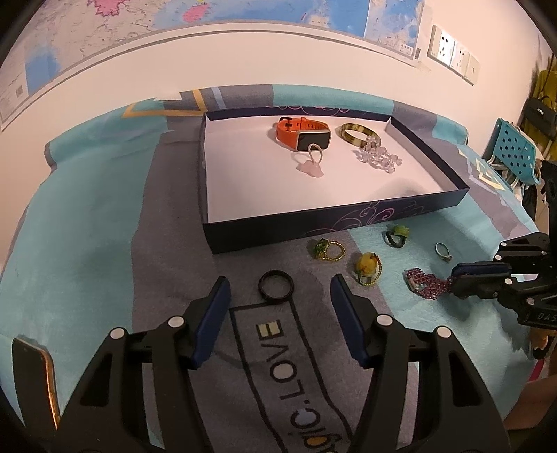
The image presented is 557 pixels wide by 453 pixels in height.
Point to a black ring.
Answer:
[276,285]

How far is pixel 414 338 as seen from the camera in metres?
0.064

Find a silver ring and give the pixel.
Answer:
(443, 251)

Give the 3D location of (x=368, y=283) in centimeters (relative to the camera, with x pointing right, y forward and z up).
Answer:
(6.2, 13.7, -4.1)

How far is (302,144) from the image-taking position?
0.729ft

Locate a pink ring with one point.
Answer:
(312, 164)

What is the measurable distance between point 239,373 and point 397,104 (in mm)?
498

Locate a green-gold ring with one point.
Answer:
(327, 249)

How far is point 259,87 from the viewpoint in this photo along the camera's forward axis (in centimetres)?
28.2

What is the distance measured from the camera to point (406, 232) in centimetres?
16.2

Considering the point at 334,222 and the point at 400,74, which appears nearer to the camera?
the point at 334,222

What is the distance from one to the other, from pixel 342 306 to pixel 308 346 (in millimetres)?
36

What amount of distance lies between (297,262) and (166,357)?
105 millimetres

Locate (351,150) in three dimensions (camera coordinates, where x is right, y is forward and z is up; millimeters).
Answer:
(90, 248, 94)

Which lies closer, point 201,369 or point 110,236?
point 201,369

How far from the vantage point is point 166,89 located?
0.249 meters

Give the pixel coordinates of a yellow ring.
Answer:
[367, 267]

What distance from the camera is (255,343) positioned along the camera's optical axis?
107 mm

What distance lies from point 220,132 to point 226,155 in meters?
0.057

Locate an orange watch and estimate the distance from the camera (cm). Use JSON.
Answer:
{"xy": [303, 132], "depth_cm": 21.1}

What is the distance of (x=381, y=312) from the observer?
12.5cm

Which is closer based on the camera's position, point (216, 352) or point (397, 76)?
point (216, 352)

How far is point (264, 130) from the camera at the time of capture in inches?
10.05
